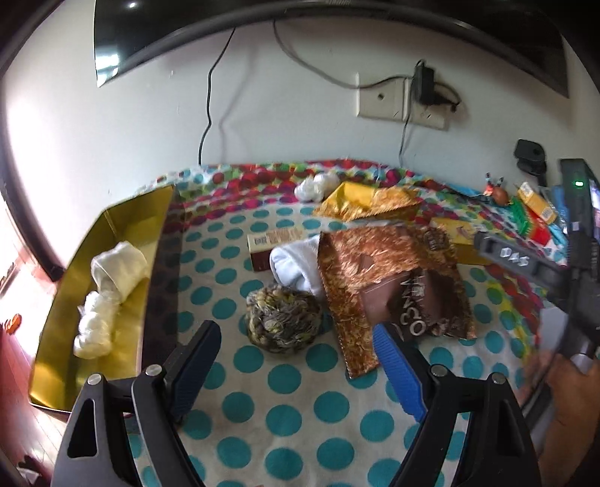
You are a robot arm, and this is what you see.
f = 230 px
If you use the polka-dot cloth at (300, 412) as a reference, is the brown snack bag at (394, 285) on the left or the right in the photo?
Right

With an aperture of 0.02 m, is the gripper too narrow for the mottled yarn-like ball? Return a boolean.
True

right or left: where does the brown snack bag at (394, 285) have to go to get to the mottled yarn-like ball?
Left

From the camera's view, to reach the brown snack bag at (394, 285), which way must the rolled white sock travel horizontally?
Right

